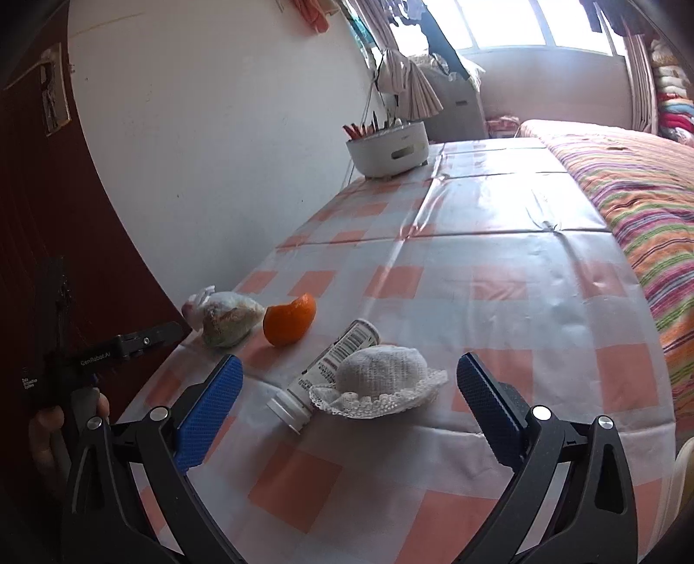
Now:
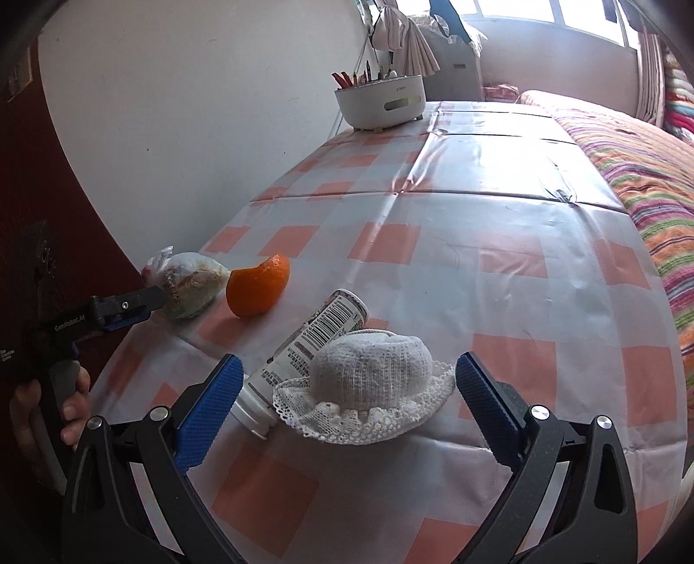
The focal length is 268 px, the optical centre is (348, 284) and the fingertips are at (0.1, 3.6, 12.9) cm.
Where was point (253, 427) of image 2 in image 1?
[291, 423]
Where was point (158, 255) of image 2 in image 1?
[201, 293]
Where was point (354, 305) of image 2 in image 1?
[369, 330]
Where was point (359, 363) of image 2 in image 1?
[371, 364]
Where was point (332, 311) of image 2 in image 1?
[352, 335]
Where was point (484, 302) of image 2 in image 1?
[473, 324]
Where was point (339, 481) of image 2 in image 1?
[358, 464]
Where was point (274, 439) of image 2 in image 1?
[305, 434]
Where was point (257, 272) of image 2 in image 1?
[290, 308]
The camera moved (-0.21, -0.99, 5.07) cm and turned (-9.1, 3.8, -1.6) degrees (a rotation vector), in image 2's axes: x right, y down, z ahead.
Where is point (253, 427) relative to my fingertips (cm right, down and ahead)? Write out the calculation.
Match in image 1: (291, 423)
Lens distortion: large, but it mostly cancels out here
Corrected for the turn = (291, 423) rotated by (9.1, -3.8, 1.6) degrees = (273, 373)
Parallax in y = 373 - 427 = -54 px
Pixels from centre = 373 - 284 = 89 px
Depth = (focal length * move down - pixels from centre * move ahead) / parallax = (268 * (-0.99) - 89 * 5.07) / (-54) = (-265.32 - 451.23) / (-54) = -716.55 / (-54) = 13.3 cm
Right of the camera ≈ -5.5 cm
Down from the camera ≈ 8.4 cm
Offset = (right, down, depth) - fingertips = (-5.5, 8.4, 13.3) - (0.1, 3.6, 12.9) = (-5.6, 4.8, 0.4) cm
Between the fingers? no
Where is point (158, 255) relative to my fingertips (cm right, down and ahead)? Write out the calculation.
Match in image 1: (201, 293)
Lens distortion: too large to triangulate
Estimated depth ≈ 21.7 cm
Right of the camera ≈ -19.0 cm
Down from the camera ≈ -2.9 cm
Offset = (right, down, depth) - fingertips = (-19.0, -2.9, 21.7) - (0.1, 3.6, 12.9) = (-19.1, -6.5, 8.8) cm
Between the fingers? no
